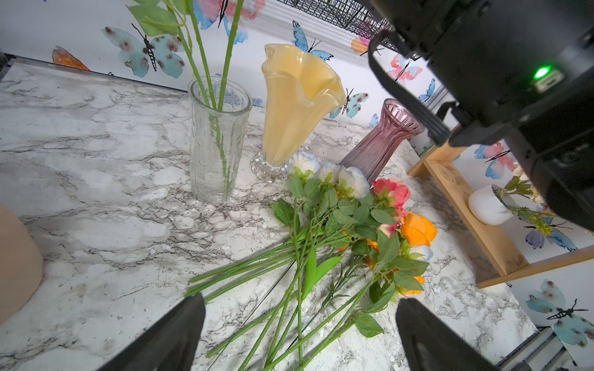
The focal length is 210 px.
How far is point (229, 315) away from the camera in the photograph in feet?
1.012

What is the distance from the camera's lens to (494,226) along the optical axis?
0.596 m

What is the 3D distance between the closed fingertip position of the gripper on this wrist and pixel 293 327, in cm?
28.5

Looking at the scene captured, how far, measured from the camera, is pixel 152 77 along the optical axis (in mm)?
504

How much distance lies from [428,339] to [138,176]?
0.449 metres

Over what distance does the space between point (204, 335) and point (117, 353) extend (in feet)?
0.311

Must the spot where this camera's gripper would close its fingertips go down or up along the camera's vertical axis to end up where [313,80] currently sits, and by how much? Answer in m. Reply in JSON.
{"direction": "up", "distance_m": 0.232}

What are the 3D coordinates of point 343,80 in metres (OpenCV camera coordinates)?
(0.137, -0.321, 0.656)

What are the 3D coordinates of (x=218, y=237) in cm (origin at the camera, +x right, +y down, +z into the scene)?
(-14.2, 7.9, 36.3)

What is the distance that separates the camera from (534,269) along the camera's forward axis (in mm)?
472

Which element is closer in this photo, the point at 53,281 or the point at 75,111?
the point at 53,281

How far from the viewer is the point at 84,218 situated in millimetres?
306

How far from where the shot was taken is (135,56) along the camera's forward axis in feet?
1.533

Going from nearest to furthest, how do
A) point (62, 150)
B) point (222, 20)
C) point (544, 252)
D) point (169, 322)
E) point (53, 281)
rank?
1. point (169, 322)
2. point (53, 281)
3. point (62, 150)
4. point (222, 20)
5. point (544, 252)

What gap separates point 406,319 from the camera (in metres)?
0.085

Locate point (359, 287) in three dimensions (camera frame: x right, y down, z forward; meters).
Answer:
(0.121, 0.185, 0.419)

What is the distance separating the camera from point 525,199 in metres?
0.533

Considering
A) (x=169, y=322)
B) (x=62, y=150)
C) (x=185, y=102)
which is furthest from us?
(x=185, y=102)

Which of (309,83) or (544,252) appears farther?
(544,252)

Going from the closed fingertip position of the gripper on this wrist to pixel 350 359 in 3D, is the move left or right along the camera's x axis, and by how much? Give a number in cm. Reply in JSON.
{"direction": "right", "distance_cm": 8.3}

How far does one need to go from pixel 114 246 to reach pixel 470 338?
2.261ft

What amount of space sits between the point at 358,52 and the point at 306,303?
63.2cm

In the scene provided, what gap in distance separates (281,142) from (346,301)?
0.304m

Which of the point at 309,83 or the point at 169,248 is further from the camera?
the point at 309,83

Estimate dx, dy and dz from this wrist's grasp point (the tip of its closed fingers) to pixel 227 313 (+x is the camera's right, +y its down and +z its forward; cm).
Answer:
(-10.8, 12.3, 21.3)

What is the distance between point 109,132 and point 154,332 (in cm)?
46.8

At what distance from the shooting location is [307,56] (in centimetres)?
35.9
